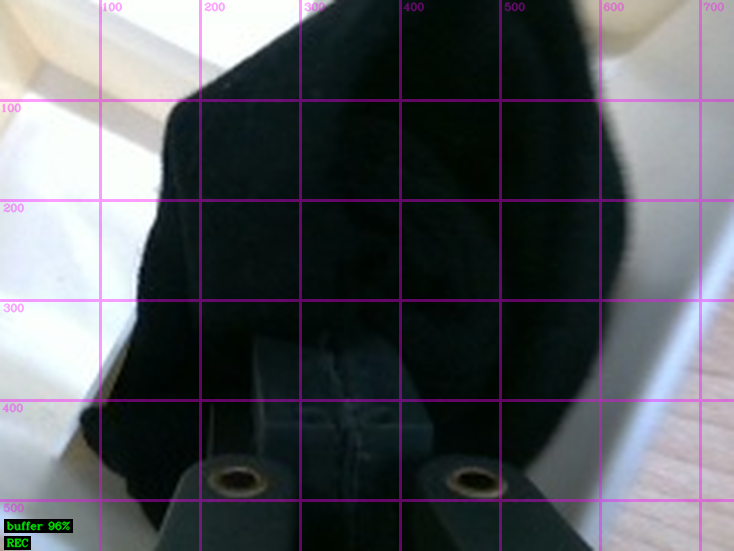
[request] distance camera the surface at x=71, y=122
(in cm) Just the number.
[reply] 15.3
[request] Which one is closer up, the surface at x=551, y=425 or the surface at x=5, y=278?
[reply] surface at x=551, y=425
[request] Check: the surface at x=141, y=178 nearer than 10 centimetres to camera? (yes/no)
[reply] no
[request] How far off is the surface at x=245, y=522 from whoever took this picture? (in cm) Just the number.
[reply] 6.1
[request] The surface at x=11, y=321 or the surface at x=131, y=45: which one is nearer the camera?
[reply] surface at x=131, y=45
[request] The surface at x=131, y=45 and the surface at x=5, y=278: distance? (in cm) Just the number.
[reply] 6.2
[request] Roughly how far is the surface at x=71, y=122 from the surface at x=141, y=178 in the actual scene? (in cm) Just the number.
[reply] 2.0
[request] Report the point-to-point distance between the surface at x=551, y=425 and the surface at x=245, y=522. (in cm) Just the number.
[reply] 4.4
